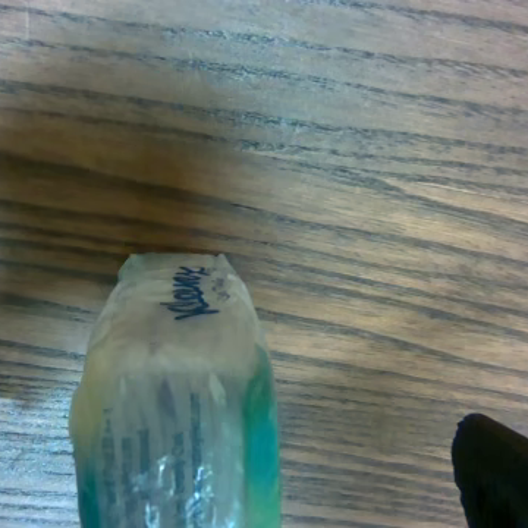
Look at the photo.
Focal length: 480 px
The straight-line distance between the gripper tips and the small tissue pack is 39 mm.
